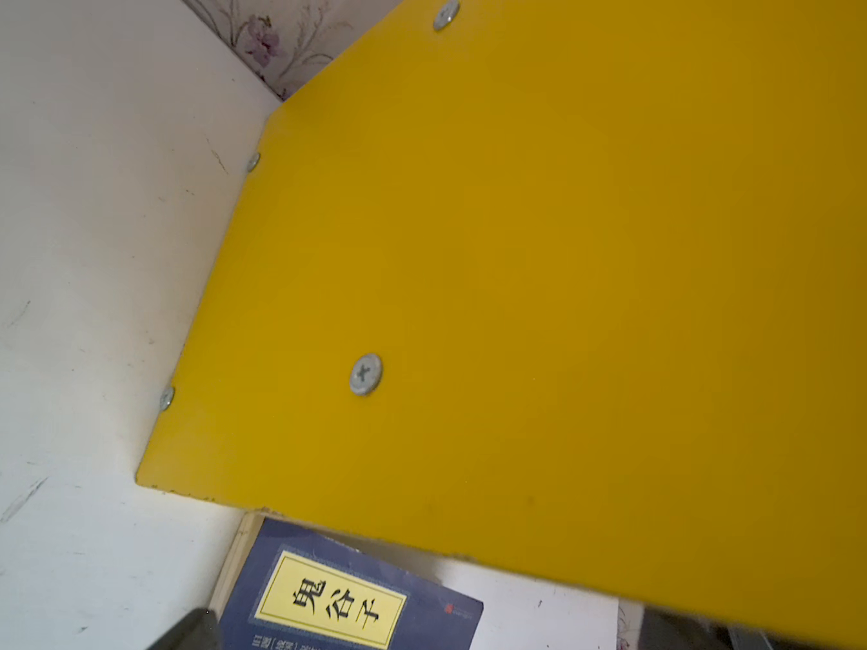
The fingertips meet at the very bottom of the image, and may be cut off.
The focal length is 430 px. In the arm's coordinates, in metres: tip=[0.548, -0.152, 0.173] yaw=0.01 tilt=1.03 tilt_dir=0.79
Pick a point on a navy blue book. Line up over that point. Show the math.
Navy blue book: at (346, 638)
Going straight down, the gripper lands at: (155, 546)
Offset right in the picture ≈ 0.093 m
Offset up in the picture ≈ -0.055 m
Picture right, in the arm's axes = (cos(yaw), sin(yaw)) = (cos(0.01), sin(0.01)) = (1.000, 0.010)
Picture up, in the arm's axes = (-sin(yaw), cos(yaw)) = (-0.010, 1.000)
Move = offset right × picture right + offset up × picture up = 0.093 × (1.000, 0.010) + (-0.055) × (-0.010, 1.000) = (0.094, -0.054) m
Target = tip + move = (0.548, -0.152) + (0.094, -0.054) = (0.642, -0.206) m
Length of the move = √(0.094² + (-0.054)²) = 0.108 m
Already lined up (within 0.02 m)? 0.108 ≥ 0.02, so no
